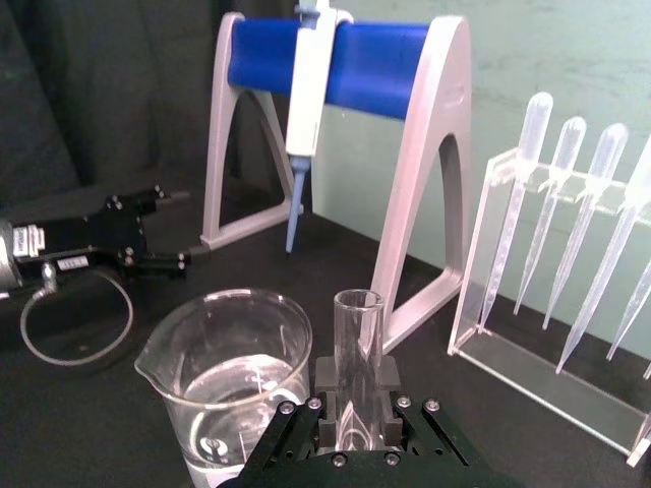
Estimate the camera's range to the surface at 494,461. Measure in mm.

The distance between the lens and the surface at 494,461 is 285mm.

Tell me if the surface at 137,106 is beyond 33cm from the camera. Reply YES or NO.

YES

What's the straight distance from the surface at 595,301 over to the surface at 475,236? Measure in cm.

Going straight from the surface at 595,301 to the surface at 475,236 covers 9.0cm.

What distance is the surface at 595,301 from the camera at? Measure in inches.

The depth of the surface at 595,301 is 10.8in.

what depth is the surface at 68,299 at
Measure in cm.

The surface at 68,299 has a depth from the camera of 44.7cm.

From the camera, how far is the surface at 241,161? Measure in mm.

The estimated depth of the surface at 241,161 from the camera is 899mm.

